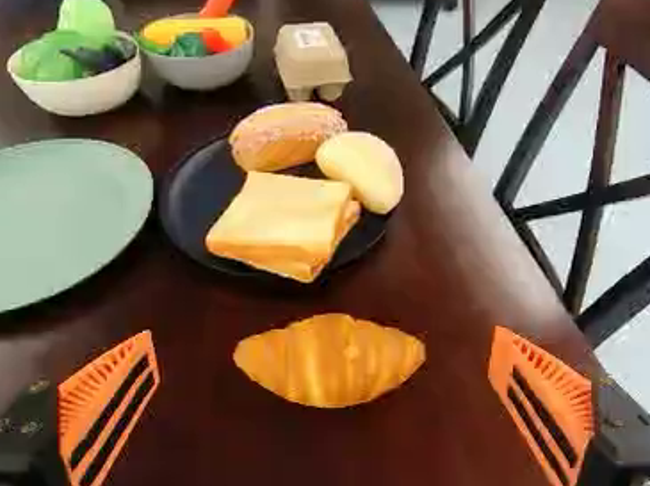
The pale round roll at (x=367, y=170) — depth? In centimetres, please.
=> 42.8 centimetres
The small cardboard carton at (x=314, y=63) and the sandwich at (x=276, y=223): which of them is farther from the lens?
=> the small cardboard carton
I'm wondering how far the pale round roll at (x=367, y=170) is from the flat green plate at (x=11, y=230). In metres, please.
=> 0.364 metres
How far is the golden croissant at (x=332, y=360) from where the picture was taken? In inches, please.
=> 11.7 inches
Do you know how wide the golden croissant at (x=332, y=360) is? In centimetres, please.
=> 6.6 centimetres
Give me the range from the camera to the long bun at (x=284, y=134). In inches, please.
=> 18.4 inches
